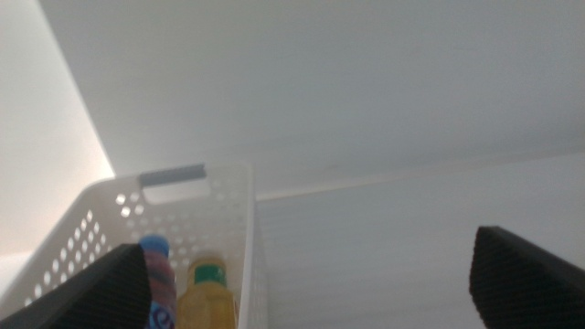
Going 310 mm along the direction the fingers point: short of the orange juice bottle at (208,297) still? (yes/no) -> No
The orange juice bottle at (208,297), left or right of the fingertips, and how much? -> Approximately 8.1 cm left.
